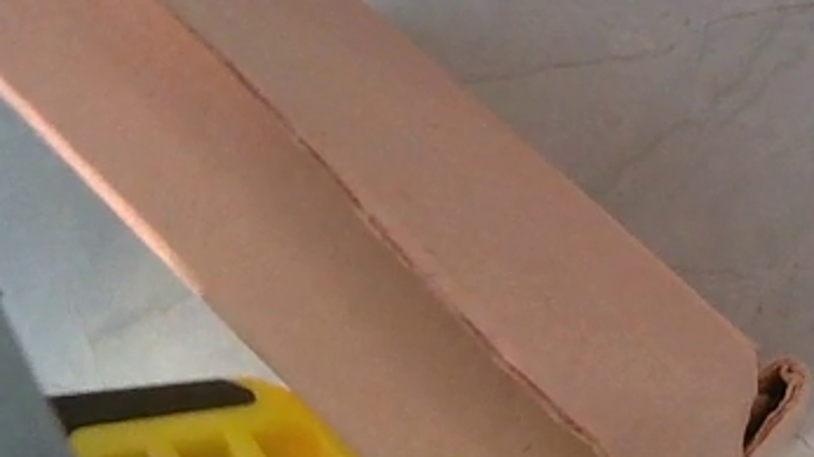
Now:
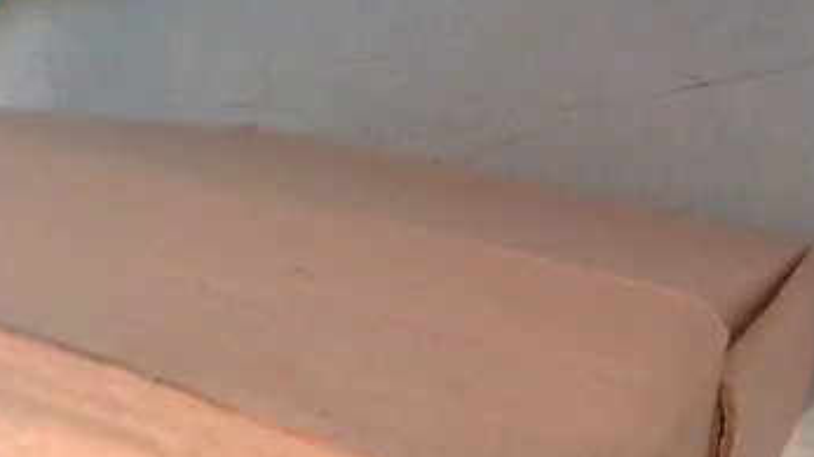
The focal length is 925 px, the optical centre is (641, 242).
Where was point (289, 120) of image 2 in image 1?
hidden
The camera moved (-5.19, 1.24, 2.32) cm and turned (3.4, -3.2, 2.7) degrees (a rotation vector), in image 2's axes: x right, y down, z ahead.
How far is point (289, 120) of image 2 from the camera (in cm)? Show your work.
Match in image 1: hidden, so can't triangulate
Depth ≈ 26.5 cm
